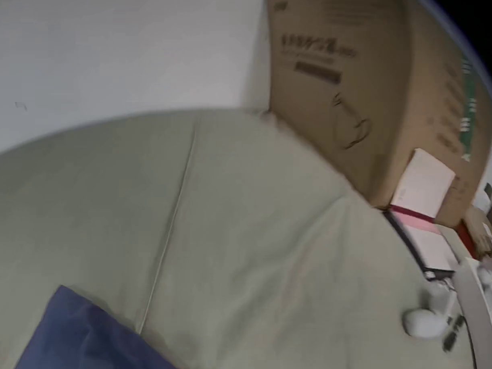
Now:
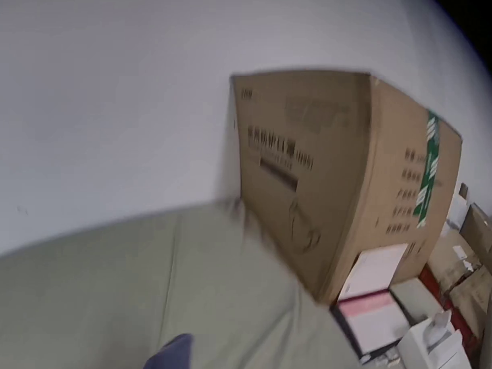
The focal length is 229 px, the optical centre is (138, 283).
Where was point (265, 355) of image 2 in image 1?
[325, 235]
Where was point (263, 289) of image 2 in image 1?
[307, 175]
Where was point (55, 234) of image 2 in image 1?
[56, 131]
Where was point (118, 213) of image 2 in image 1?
[130, 109]
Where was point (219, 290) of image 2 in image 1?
[255, 166]
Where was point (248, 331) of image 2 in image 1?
[298, 206]
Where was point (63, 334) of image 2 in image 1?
[47, 204]
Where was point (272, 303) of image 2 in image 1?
[321, 189]
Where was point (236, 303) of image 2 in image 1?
[277, 180]
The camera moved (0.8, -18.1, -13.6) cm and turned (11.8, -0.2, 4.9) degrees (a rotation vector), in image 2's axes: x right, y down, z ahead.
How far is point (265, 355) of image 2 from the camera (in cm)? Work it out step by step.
In image 1: (325, 235)
Lens distortion: too large to triangulate
Estimated depth ≈ 39.5 cm
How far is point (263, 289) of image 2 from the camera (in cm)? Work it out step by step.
In image 1: (307, 175)
Lens distortion: too large to triangulate
Estimated depth ≈ 51.0 cm
